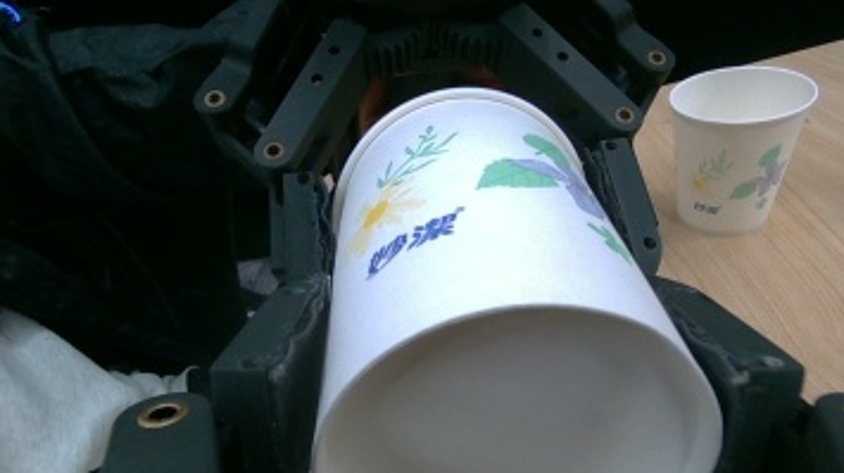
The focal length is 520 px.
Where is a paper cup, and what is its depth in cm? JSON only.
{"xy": [519, 438], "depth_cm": 6.8}
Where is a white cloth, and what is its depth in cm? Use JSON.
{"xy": [32, 402], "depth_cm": 25.7}
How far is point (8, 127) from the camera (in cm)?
29.2
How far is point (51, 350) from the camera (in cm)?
28.9
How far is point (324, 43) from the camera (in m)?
0.140
